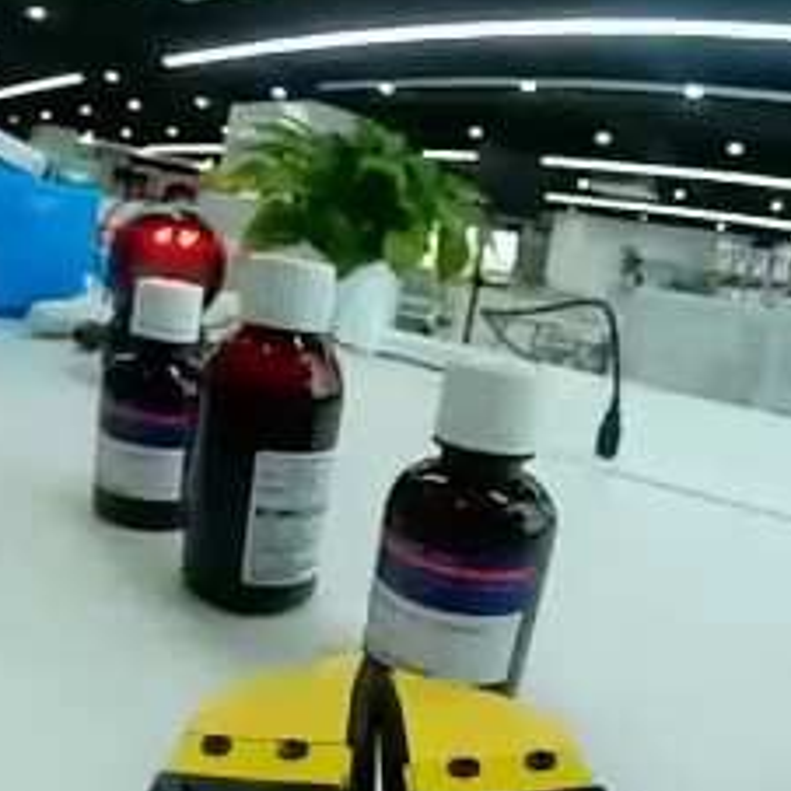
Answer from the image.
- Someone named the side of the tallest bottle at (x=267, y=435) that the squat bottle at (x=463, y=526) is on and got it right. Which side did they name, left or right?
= right
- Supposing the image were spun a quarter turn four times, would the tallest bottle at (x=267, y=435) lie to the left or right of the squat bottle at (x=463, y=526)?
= left
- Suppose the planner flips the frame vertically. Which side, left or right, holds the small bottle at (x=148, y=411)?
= left
